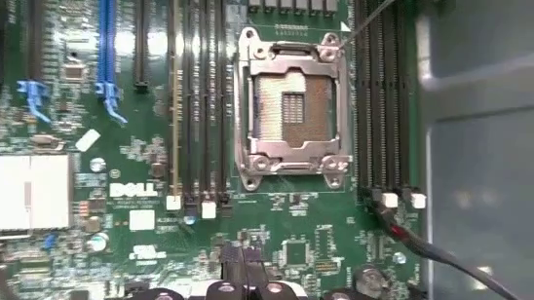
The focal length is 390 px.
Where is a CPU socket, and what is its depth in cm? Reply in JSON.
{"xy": [290, 101], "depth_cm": 24.7}
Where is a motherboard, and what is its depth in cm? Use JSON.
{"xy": [184, 118], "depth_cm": 23.4}
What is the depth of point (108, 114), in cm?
22.9
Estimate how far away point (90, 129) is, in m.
0.23
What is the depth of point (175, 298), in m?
0.10
